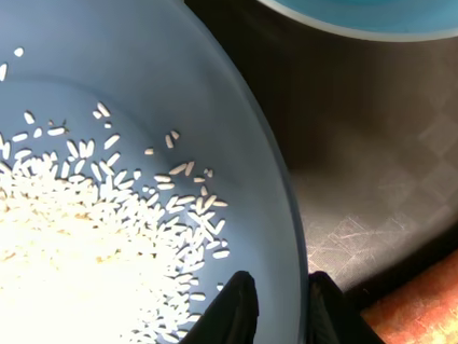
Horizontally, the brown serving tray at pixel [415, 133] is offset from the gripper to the right.
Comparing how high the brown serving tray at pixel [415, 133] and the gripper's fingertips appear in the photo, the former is higher.
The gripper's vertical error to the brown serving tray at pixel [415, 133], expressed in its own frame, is 1.1 in up.
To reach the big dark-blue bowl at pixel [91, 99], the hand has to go left.
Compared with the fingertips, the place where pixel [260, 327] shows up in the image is lower.
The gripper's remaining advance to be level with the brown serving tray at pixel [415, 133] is 1.8 in.
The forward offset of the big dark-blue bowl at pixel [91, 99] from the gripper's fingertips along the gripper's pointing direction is 2.0 in.
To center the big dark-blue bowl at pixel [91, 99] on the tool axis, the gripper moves 2.6 in left and 1.5 in up.
